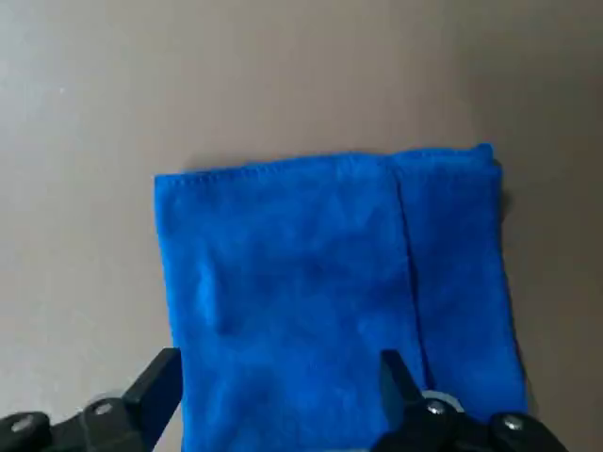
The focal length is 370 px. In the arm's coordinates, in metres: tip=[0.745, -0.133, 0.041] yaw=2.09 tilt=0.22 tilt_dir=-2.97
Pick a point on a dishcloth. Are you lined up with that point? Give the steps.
Dishcloth: at (302, 292)
Going straight down, the gripper lands at: (282, 346)
Gap right in the image ~ 0.009 m
Gap up in the image ~ 0.025 m
Image right, in the arm's axes = (cos(yaw), sin(yaw)) = (cos(2.09), sin(2.09)) = (-0.496, 0.868)
Image up, in the arm's axes = (-sin(yaw), cos(yaw)) = (-0.868, -0.496)
Move = gap right * image right + gap up * image up = 0.009 * (-0.496, 0.868) + 0.025 * (-0.868, -0.496) = (-0.026, -0.005) m
Goal = tip + move = (0.745, -0.133) + (-0.026, -0.005) = (0.719, -0.138) m
Length of the move = sqrt((-0.026)**2 + (-0.005)**2) = 0.026 m
Lined up (within 0.02 m)? 0.026 >= 0.02, so no
